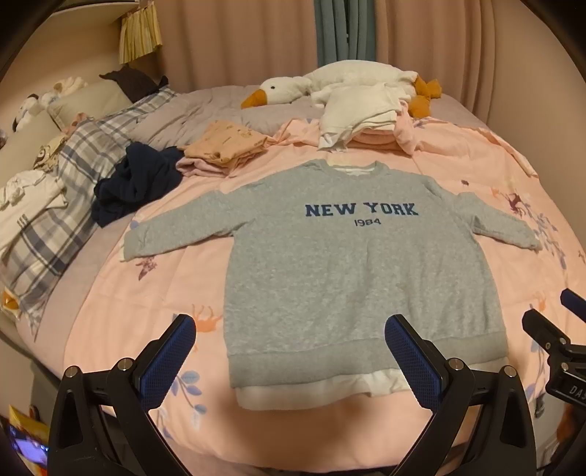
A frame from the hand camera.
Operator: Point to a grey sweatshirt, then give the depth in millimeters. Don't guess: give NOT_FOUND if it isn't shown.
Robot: column 363, row 264, 318mm
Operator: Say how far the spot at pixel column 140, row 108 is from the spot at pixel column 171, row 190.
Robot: Roughly 686mm
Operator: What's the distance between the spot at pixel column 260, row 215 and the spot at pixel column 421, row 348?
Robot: Roughly 372mm
